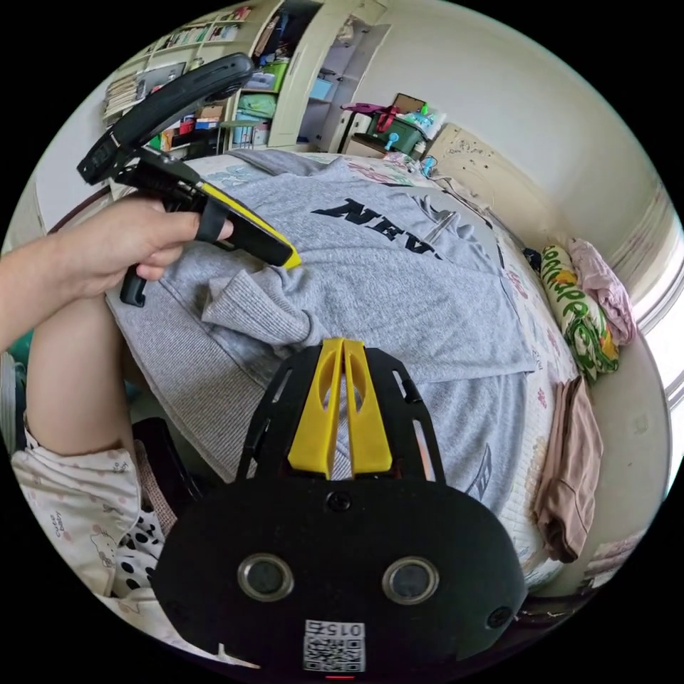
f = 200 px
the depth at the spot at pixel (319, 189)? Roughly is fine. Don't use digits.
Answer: Forty-one centimetres
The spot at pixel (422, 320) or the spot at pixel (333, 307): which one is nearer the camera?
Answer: The spot at pixel (333, 307)
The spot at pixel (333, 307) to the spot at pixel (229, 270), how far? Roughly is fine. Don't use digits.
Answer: Fourteen centimetres
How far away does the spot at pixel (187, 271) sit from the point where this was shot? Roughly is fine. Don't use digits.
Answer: Twenty centimetres
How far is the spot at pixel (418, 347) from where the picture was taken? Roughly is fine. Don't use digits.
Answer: Twenty-four centimetres
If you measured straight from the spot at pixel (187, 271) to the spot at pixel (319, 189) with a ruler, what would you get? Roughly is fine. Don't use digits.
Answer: Thirty-nine centimetres
